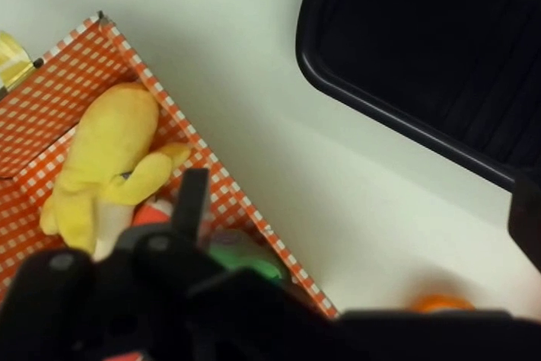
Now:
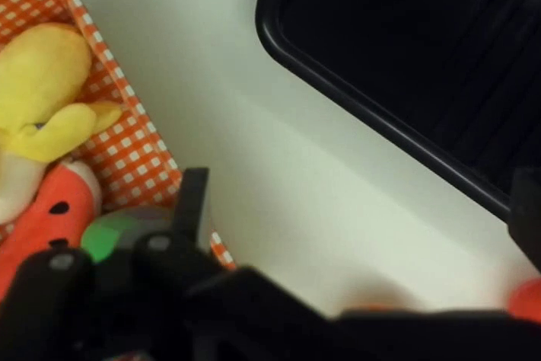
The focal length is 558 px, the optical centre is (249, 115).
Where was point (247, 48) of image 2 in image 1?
[291, 79]
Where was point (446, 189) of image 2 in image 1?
[486, 183]
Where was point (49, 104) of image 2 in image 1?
[130, 155]
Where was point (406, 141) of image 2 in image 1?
[445, 147]
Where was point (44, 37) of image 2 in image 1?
[119, 99]
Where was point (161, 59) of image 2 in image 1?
[217, 98]
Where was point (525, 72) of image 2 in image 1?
out of view
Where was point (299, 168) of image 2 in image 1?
[351, 180]
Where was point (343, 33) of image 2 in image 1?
[376, 55]
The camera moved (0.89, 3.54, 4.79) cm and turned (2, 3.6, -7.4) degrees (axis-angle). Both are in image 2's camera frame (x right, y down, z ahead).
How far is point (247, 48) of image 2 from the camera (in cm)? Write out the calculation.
Same point in image 1: (291, 79)
Lens distortion: small
Corrected for the turn = (291, 79) rotated by (-2, -3.6, 7.4) degrees = (259, 102)
Disparity in y = 102 − 48 = 54 px
Pixels from centre = 102 − 115 = -13 px
Depth = (focal length × move down − pixels from centre × move ahead) / disparity = (558 × 3.54 − (-13) × 4.79) / 54 = (1975.32 − (-62.27)) / 54 = 2037.59 / 54 = 37.7 cm
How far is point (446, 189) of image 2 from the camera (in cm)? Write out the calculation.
Same point in image 1: (486, 183)
Lens distortion: small
Corrected for the turn = (486, 183) rotated by (-2, -3.6, 7.4) degrees = (435, 228)
Disparity in y = 228 − 189 = 39 px
Pixels from centre = 228 − 115 = 113 px
Depth = (focal length × move down − pixels from centre × move ahead) / disparity = (558 × 3.54 − 113 × 4.79) / 39 = (1975.32 − 541.27) / 39 = 1434.05 / 39 = 36.8 cm
